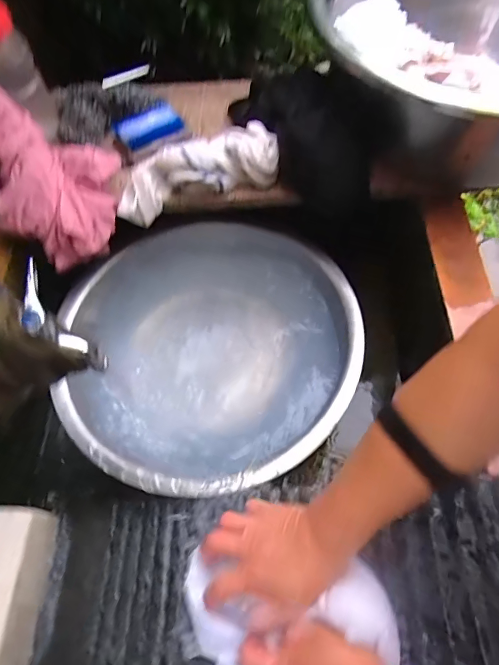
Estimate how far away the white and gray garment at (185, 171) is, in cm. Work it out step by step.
Opposite edges: (117, 206), (279, 152)
True size ~ 24.0 cm
Apparent size = sqrt((279 - 117)**2 + (206 - 152)**2) = 171 px
Focal length ~ 430 px
Distance from the camera = focal length * true size / apparent size = 430 * 24.0 / 171 = 60.4 cm
